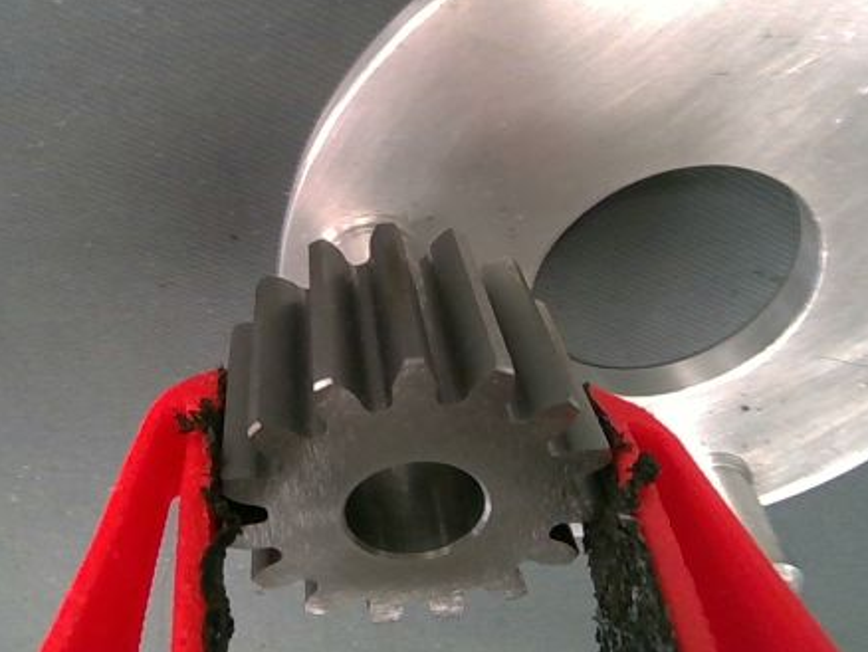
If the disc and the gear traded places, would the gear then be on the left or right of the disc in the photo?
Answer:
Right.
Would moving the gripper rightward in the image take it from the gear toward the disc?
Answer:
Yes.
